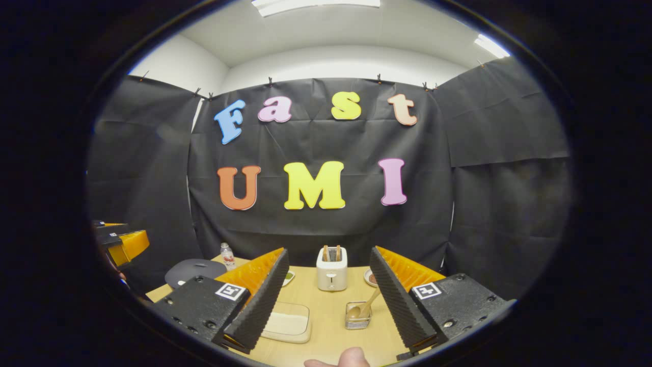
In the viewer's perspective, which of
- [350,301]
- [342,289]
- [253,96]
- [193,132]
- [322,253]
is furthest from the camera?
[253,96]

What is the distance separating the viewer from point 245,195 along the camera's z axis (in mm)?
942

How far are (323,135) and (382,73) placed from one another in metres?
0.995

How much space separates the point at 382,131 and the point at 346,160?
1.117 ft

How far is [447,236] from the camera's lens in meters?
0.862

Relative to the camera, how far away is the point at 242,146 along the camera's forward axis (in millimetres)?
943

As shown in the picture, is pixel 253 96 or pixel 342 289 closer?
pixel 342 289

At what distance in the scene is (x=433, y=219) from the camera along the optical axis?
89.4 cm

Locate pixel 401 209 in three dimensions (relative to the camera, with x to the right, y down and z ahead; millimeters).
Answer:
(456, 162, 934)

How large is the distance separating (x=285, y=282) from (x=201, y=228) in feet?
2.428

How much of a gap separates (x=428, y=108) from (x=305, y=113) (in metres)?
0.953

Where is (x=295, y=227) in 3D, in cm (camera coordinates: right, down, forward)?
(-19.1, 28.0, 94.0)

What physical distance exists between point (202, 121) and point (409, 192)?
150.9 cm

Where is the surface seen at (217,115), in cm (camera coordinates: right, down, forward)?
(-78.2, -56.8, 87.1)

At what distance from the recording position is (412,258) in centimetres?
89.2

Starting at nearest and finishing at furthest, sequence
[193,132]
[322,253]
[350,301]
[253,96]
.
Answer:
1. [350,301]
2. [322,253]
3. [193,132]
4. [253,96]

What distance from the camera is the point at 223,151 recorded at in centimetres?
91.1

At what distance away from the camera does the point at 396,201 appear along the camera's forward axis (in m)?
0.937

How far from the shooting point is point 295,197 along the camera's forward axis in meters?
0.966

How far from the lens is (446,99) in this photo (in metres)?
0.857

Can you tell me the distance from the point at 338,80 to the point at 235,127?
2.908 feet

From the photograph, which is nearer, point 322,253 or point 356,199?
point 322,253
